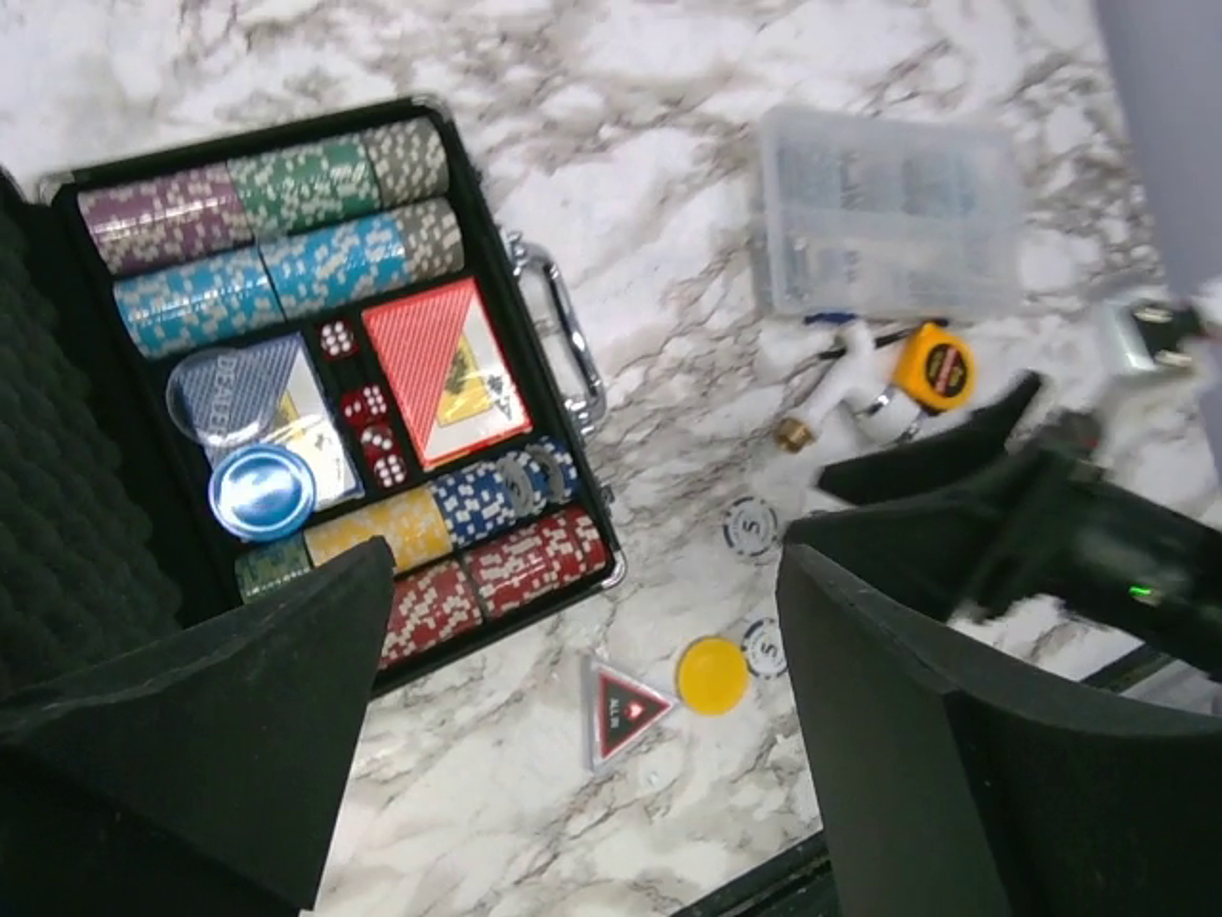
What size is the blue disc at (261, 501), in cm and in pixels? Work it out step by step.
Real span ≈ 4.8 cm
Opposite edges: (261, 446), (261, 541)
Span in pixels = 541 - 446 = 95 px
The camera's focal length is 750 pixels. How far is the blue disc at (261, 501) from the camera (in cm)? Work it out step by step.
Depth = focal length × real span / span in pixels = 750 × 4.8 / 95 = 37.9 cm
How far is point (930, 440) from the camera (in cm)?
37.4
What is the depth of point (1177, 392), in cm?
27.9
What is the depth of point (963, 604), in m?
0.309
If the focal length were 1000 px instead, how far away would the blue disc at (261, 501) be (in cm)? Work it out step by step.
Depth = focal length × real span / span in pixels = 1000 × 4.8 / 95 = 50.5 cm
